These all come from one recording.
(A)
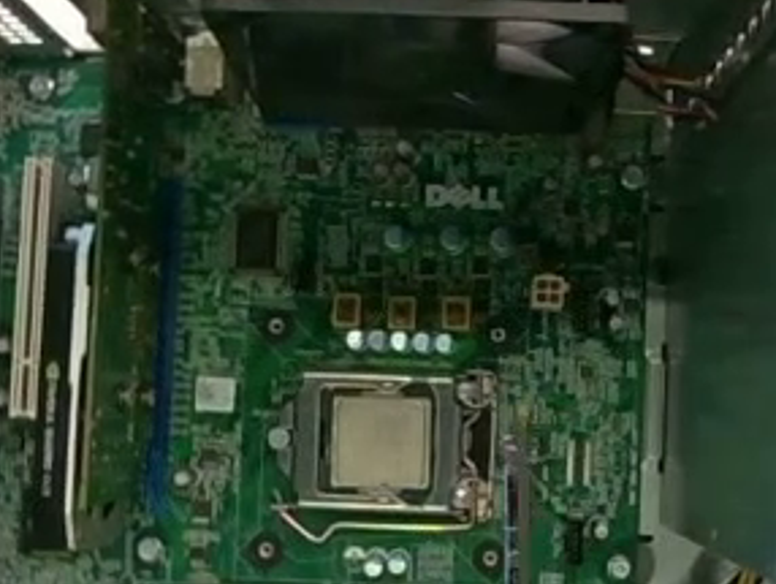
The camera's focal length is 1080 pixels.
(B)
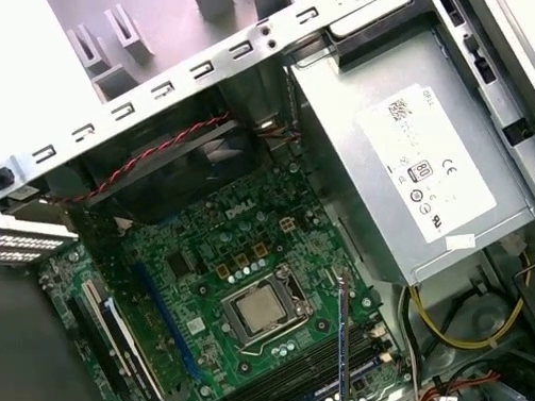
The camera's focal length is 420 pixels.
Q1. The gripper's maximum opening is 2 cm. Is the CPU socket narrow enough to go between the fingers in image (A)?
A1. no

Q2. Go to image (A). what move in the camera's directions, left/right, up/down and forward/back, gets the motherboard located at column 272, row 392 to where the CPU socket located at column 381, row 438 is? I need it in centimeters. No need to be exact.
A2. right: 4 cm, down: 2 cm and back: 1 cm

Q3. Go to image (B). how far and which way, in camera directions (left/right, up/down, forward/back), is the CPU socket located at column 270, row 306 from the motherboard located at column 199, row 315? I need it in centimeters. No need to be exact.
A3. right: 6 cm, up: 1 cm and back: 0 cm

